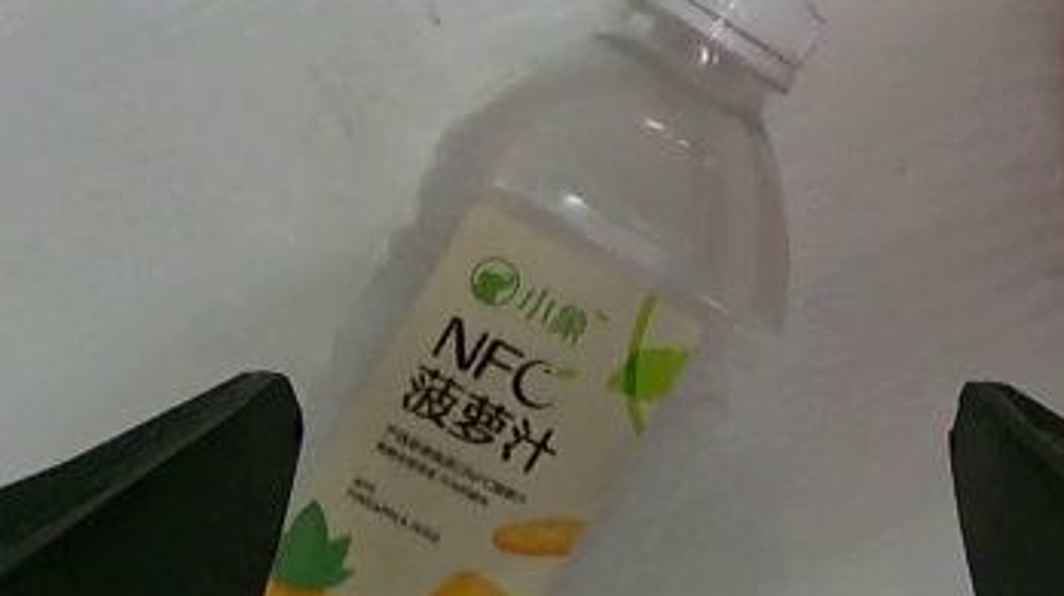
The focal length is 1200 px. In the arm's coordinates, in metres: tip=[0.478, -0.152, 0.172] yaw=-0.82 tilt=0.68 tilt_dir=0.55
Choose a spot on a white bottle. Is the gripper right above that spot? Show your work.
White bottle: at (579, 276)
Where the gripper would land: (582, 274)
Offset right in the image ≈ -0.001 m
Offset up in the image ≈ -0.001 m
Image right, in the arm's axes = (cos(yaw), sin(yaw)) = (cos(-0.82), sin(-0.82)) = (0.682, -0.731)
Image up, in the arm's axes = (-sin(yaw), cos(yaw)) = (0.731, 0.682)
Move = offset right × image right + offset up × image up = -0.001 × (0.682, -0.731) + (-0.001) × (0.731, 0.682) = (-0.001, 0.000) m
Target = tip + move = (0.478, -0.152) + (-0.001, 0.000) = (0.477, -0.152) m
Distance to move = √((-0.001)² + 0.000²) = 0.001 m
Lined up (within 0.02 m)? 0.001 < 0.02, so yes
